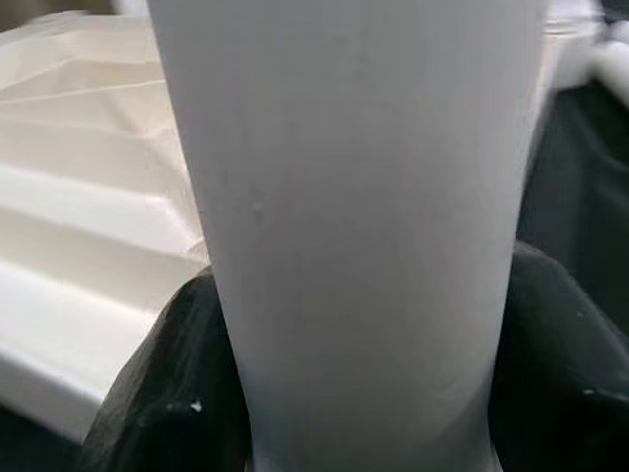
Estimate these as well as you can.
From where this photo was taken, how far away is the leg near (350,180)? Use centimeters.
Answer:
about 5.1 cm
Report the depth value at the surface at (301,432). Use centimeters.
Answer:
about 6.3 cm
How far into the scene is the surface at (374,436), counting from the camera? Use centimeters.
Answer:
about 6.1 cm
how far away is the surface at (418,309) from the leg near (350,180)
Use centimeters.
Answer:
about 1.5 cm
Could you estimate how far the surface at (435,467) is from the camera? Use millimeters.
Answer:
about 64 mm
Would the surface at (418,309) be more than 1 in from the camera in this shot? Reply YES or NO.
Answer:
YES
